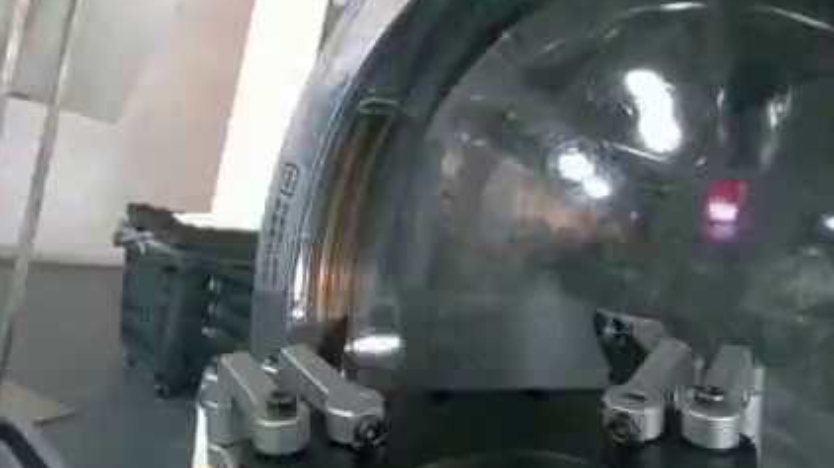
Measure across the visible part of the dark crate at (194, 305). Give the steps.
Real size ≈ 43.0 cm
Opposite edges: (174, 396), (187, 223)
Size in pixels = sqrt((187 - 174)^2 + (396 - 223)^2) = 173 px
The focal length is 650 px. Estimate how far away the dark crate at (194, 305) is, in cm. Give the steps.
Depth = focal length * real size / size in pixels = 650 * 43.0 / 173 = 161.6 cm
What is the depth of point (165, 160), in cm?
324.6
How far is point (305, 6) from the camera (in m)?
2.02
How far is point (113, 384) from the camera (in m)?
1.61
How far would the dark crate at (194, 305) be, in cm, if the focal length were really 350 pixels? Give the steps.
Depth = focal length * real size / size in pixels = 350 * 43.0 / 173 = 87.0 cm
